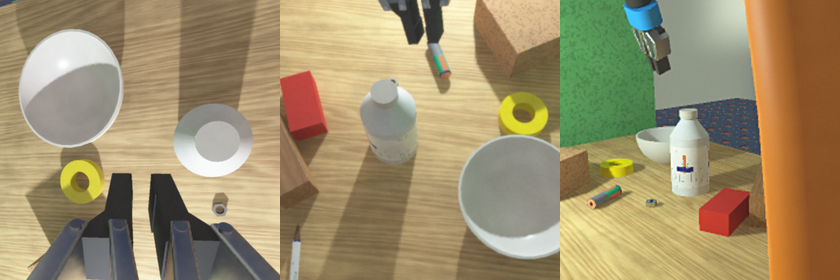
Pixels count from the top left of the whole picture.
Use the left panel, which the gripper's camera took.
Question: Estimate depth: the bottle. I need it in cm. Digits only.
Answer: 16.8

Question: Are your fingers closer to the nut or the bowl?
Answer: nut

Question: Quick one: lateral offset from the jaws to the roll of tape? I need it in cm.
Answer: left by 8.3

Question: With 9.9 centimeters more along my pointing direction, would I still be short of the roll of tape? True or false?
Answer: True

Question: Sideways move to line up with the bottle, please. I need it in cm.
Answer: right by 5.7

